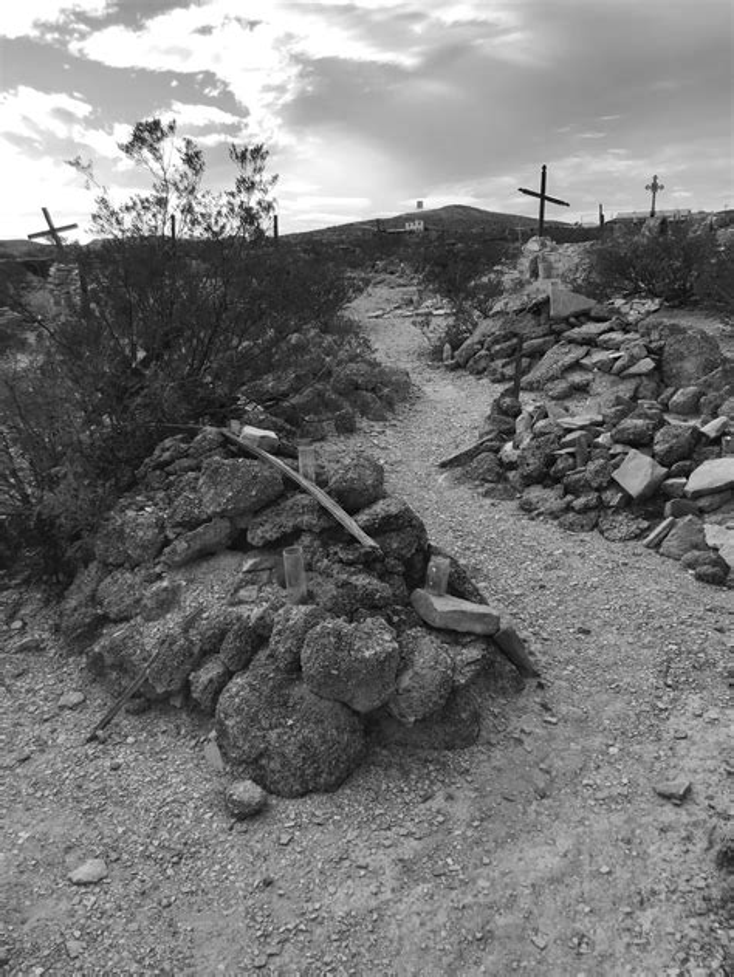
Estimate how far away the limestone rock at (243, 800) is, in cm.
352.1
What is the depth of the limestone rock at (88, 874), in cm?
324.5
